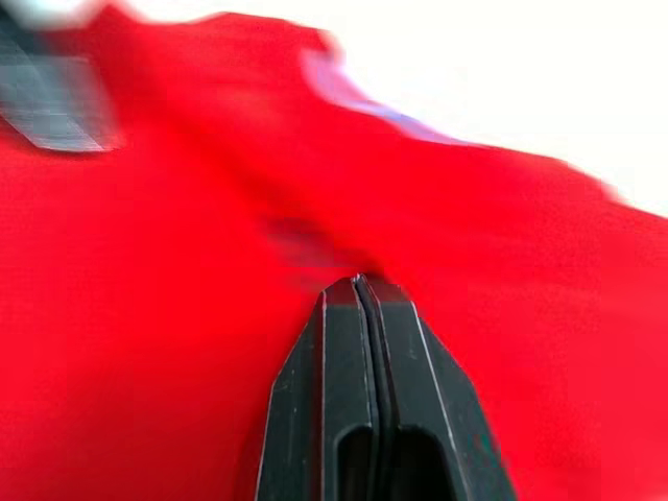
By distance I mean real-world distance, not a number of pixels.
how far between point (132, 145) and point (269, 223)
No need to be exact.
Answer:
5 cm
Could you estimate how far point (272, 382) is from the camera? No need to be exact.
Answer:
7 cm
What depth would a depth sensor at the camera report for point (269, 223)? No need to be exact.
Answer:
11 cm
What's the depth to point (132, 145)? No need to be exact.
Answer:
12 cm
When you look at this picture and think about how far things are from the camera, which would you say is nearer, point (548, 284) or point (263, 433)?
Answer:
point (263, 433)
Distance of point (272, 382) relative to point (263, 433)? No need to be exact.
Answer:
1 cm
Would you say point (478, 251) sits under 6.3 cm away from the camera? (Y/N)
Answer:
N
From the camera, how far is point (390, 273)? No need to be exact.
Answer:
10 cm
